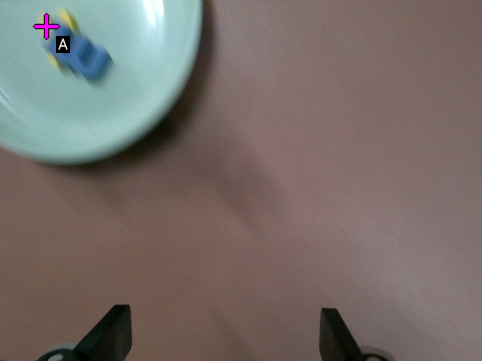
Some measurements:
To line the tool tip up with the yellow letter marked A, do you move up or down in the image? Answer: up
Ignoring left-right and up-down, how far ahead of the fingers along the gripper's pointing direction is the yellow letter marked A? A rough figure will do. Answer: 3 in
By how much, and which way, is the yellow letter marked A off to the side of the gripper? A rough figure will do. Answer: left by 5 in
